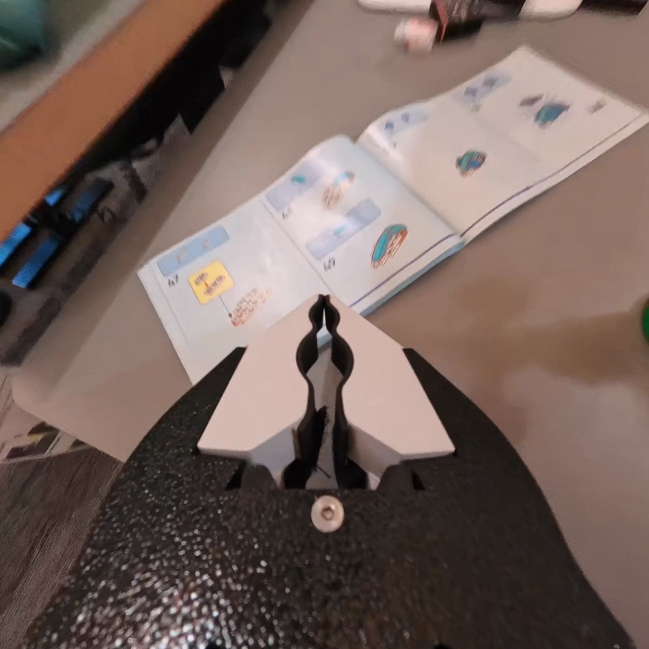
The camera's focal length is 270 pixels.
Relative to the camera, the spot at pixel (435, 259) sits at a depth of 17.1 cm.
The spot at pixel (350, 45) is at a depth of 28.0 cm.
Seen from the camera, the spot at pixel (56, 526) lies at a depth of 74.6 cm.
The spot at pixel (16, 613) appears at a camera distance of 69.0 cm.
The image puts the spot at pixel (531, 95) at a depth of 23.0 cm.
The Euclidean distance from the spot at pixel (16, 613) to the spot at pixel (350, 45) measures 136.2 cm.
